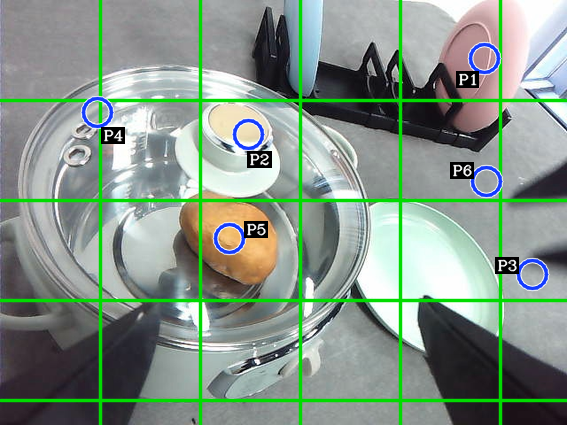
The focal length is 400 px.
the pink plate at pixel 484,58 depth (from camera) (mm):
585
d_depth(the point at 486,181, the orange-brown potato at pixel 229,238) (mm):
352
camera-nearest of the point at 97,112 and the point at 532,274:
point at 97,112
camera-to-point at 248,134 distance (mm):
251
